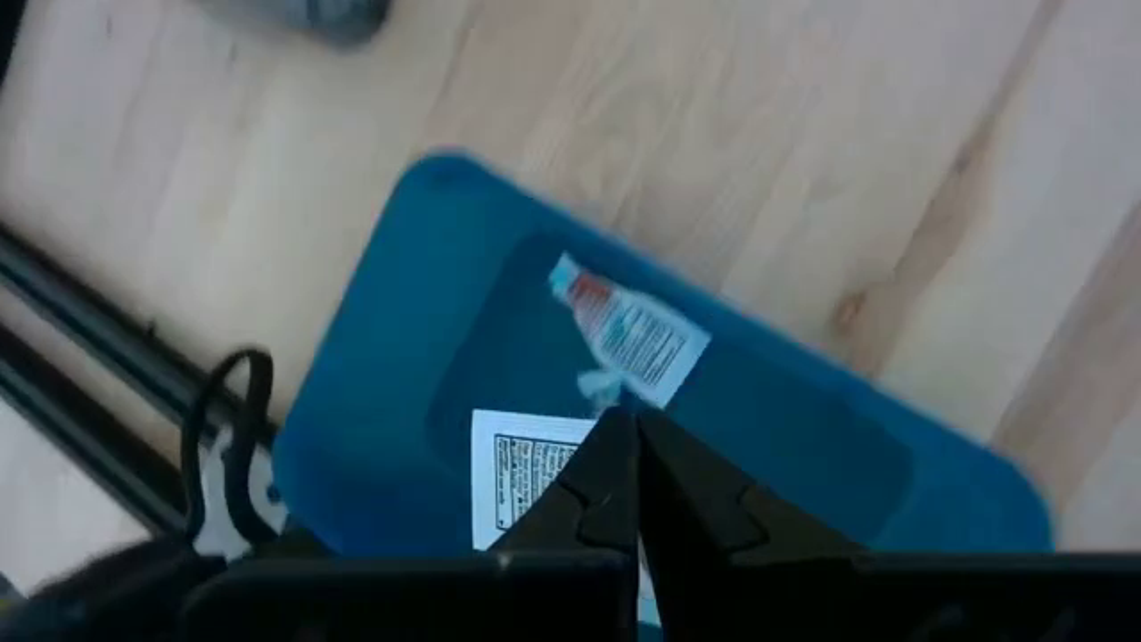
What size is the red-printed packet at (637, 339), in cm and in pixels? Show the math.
True size ≈ 6.2 cm
Edges: (547, 279), (688, 373)
Size in pixels = √((688 - 547)² + (373 - 279)²) = 169 px
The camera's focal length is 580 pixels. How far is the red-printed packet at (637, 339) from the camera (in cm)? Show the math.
Depth = focal length · true size / size in pixels = 580 · 6.2 / 169 = 21.3 cm
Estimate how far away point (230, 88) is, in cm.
28.9
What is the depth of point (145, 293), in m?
0.31
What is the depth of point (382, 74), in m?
0.26
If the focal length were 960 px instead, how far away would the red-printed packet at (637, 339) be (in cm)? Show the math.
Depth = focal length · true size / size in pixels = 960 · 6.2 / 169 = 35.2 cm
